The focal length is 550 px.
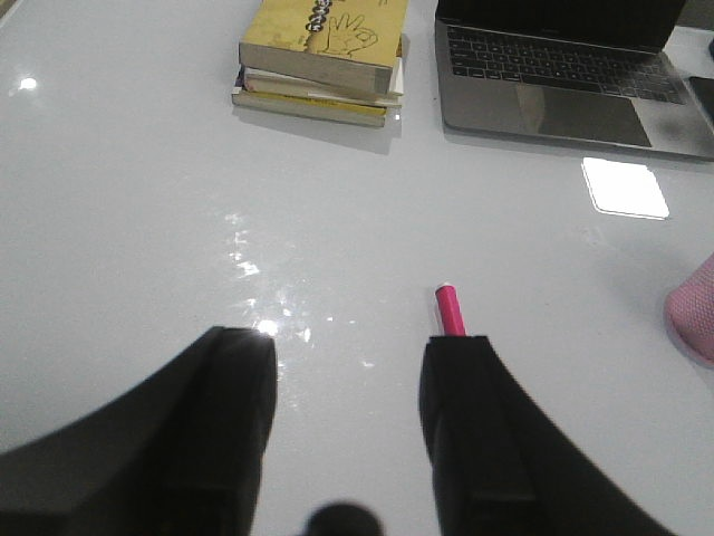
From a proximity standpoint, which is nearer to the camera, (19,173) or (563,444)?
(563,444)

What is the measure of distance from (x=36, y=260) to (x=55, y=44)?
285 millimetres

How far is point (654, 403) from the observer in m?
0.398

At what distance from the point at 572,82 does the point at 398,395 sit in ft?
1.467

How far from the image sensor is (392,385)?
380 mm

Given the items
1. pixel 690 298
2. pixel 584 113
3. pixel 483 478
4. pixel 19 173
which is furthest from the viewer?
pixel 584 113

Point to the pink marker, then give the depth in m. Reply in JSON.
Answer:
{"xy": [449, 309], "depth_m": 0.409}

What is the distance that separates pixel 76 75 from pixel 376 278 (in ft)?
1.207

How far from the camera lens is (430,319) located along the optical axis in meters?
0.418

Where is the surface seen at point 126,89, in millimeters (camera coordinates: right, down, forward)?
(-227, -150, 541)

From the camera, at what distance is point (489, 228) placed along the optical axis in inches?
19.12

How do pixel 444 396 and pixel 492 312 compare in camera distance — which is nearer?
pixel 444 396

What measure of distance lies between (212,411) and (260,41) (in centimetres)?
47.8

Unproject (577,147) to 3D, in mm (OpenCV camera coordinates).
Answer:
(228, -99, 572)

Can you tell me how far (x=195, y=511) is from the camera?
3.08 inches

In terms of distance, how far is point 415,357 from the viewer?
0.396m

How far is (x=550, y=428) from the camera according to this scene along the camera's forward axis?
0.087m

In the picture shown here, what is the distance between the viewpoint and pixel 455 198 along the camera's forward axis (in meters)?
0.504
